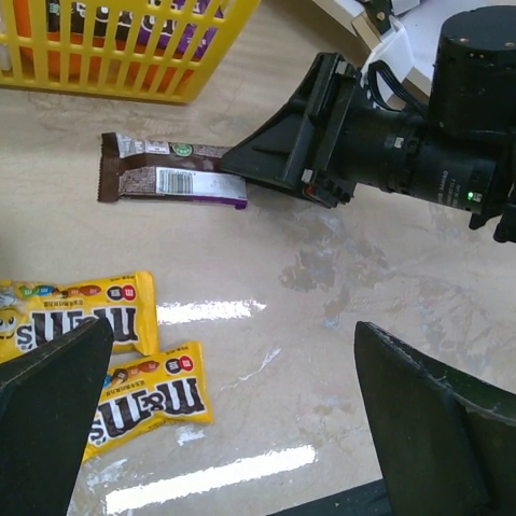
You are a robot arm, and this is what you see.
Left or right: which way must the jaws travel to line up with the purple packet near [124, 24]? left
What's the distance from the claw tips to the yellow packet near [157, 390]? approximately 6.5 inches
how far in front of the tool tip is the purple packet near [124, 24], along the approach approximately 9.1 inches
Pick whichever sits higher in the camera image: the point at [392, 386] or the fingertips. the fingertips
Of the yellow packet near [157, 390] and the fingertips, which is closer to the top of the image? the fingertips
